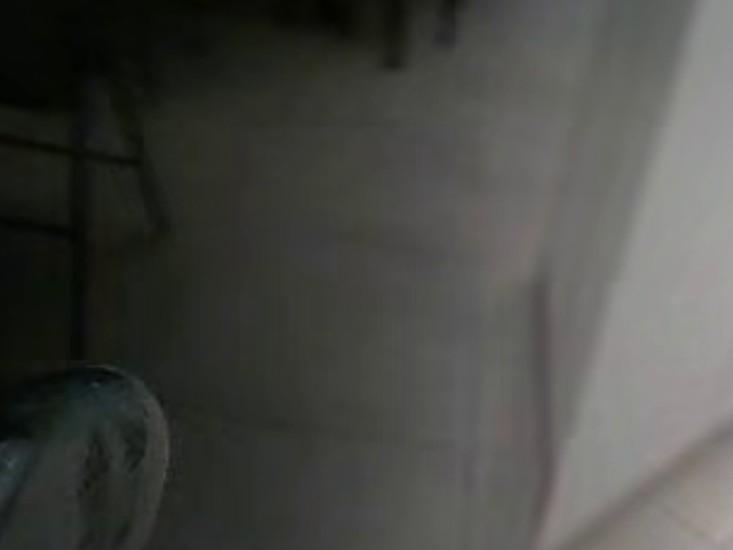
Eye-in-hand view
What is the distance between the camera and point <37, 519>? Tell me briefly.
72 millimetres from the camera.
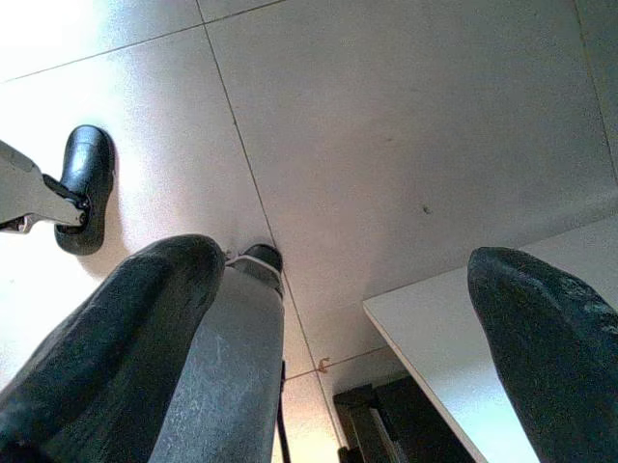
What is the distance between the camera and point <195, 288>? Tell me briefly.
85 millimetres from the camera.
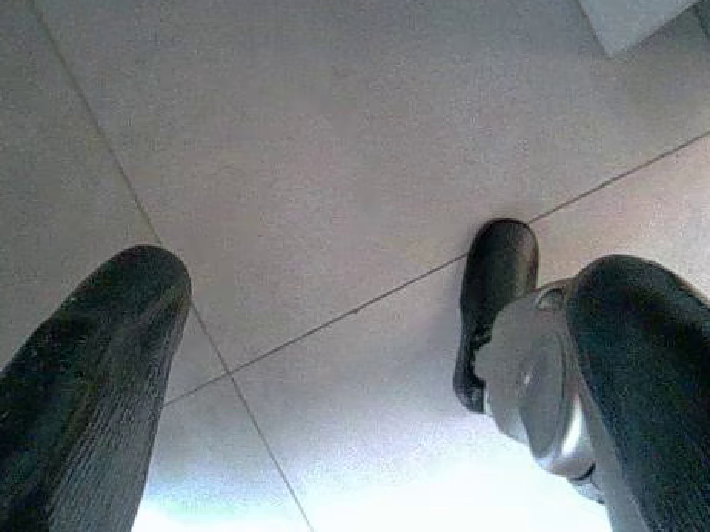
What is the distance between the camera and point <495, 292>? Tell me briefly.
606 millimetres from the camera.
